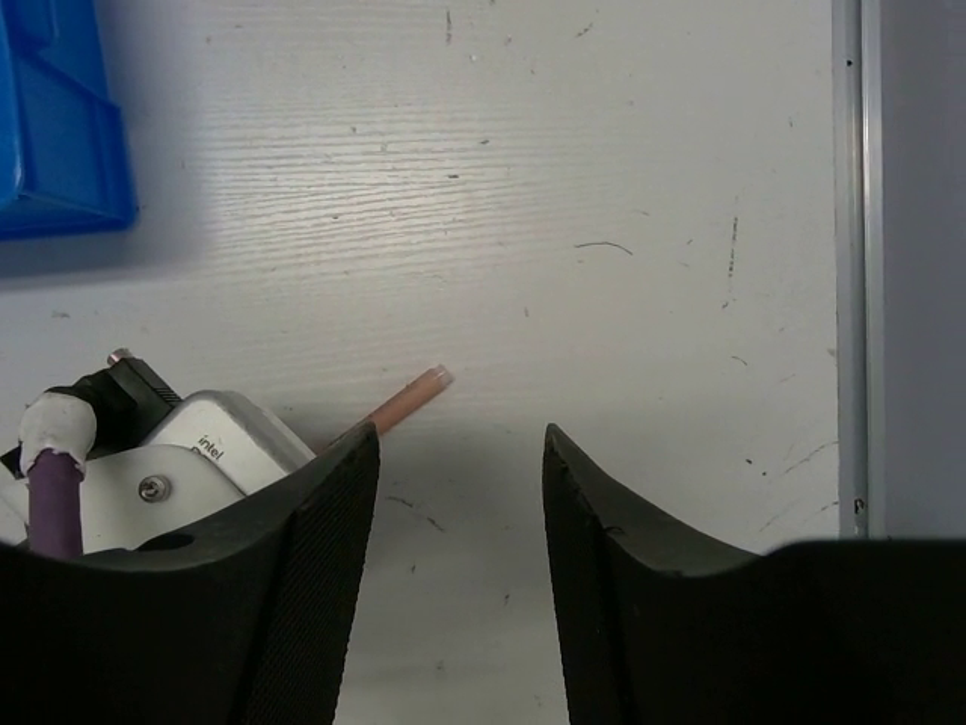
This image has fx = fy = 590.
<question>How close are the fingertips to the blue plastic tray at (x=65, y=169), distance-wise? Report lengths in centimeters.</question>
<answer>19.4</answer>
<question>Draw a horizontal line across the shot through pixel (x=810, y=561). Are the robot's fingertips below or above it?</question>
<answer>above</answer>
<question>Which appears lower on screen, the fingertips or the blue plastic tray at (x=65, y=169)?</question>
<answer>the fingertips</answer>
